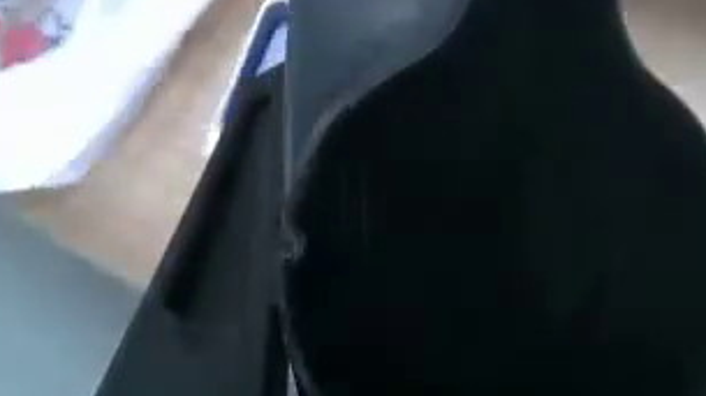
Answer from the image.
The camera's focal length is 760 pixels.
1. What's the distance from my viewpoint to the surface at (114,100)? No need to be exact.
It's about 20 inches away.
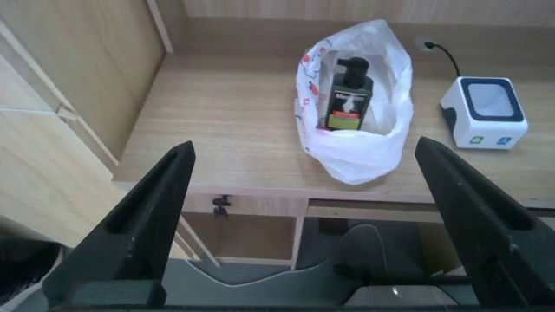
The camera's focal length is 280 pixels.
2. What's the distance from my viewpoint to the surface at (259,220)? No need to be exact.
It's about 41 inches away.
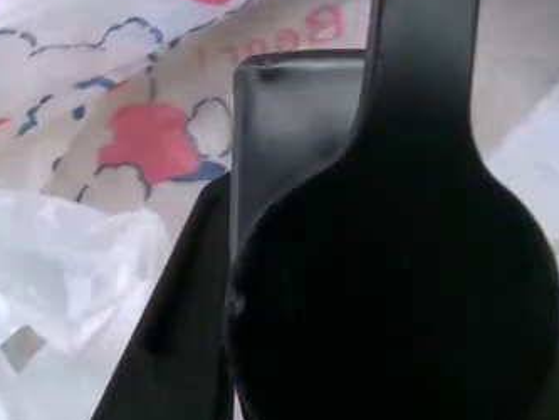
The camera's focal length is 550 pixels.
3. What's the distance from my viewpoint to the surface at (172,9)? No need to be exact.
It's about 8 inches away.
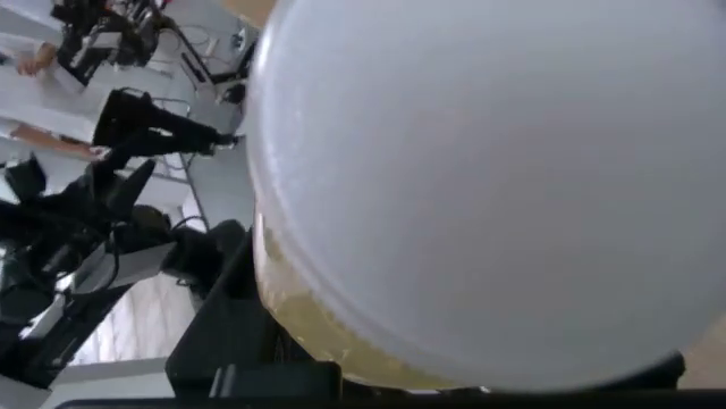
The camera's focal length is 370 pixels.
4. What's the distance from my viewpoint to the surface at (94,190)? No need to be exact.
It's about 18 inches away.
